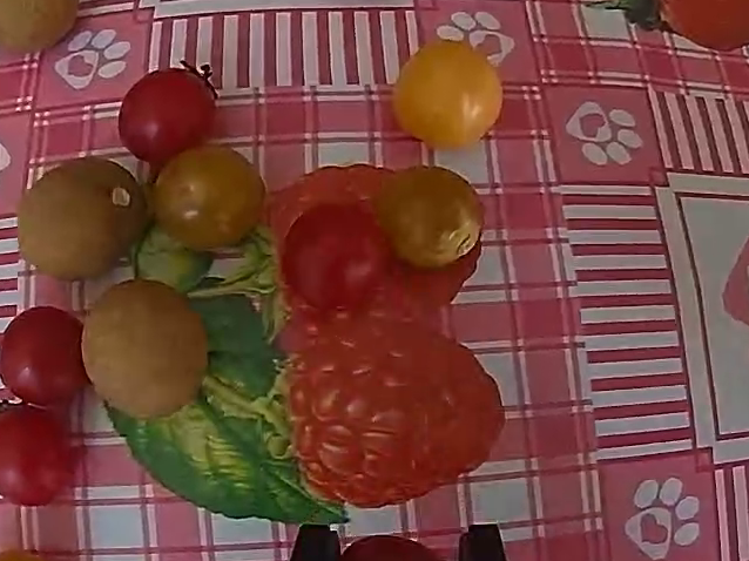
Prompt: Reading the image from its left edge, does the yellow cherry tomato seen at (449, 92) come later than the brownish fruit seen at (83, 214)?
Response: Yes

Prompt: If a gripper meant to grasp the leftmost of the yellow cherry tomato seen at (449, 92) or the brownish fruit seen at (83, 214) in the image slipped onto the other one, which did it end up grasping?
Response: The yellow cherry tomato

